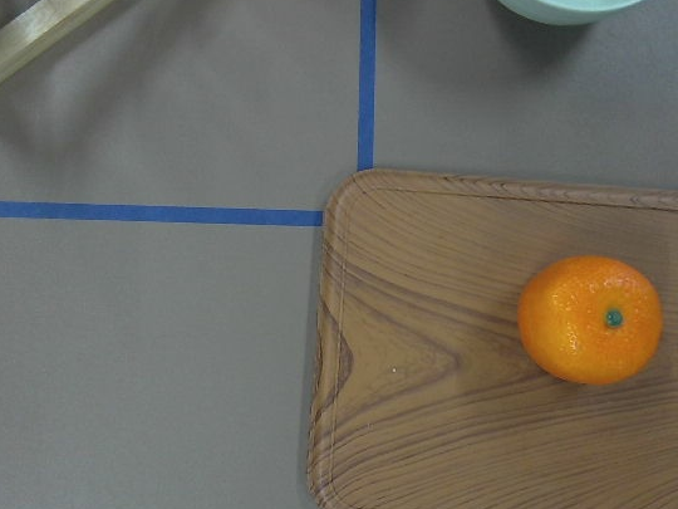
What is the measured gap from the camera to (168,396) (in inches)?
13.82

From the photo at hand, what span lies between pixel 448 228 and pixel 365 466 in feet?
0.499

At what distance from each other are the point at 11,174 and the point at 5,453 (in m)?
0.172

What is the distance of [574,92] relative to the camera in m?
0.387

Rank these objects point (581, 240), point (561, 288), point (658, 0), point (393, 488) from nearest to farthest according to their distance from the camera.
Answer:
point (561, 288)
point (393, 488)
point (581, 240)
point (658, 0)

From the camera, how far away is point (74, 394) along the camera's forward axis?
34.8cm

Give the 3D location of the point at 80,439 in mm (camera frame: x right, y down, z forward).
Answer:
(-156, 112, 345)

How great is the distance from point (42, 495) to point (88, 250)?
5.93 inches

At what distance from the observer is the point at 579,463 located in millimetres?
350

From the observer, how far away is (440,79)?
383 millimetres

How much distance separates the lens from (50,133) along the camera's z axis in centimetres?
36.5

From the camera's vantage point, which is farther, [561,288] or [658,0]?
[658,0]

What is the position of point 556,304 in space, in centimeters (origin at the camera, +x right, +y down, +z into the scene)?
(11.5, 2.7, 31.3)

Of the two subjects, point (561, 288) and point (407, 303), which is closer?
point (561, 288)

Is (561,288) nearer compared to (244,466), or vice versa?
(561,288)

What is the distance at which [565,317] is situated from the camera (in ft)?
1.019

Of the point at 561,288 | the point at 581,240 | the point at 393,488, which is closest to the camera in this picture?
the point at 561,288

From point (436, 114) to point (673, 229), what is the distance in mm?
163

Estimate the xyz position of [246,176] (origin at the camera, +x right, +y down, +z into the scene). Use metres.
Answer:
(-0.058, -0.049, 0.369)

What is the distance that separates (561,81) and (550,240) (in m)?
0.107

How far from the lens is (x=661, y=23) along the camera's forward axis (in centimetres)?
39.6

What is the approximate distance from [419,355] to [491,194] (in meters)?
0.108

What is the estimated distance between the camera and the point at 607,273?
316 millimetres
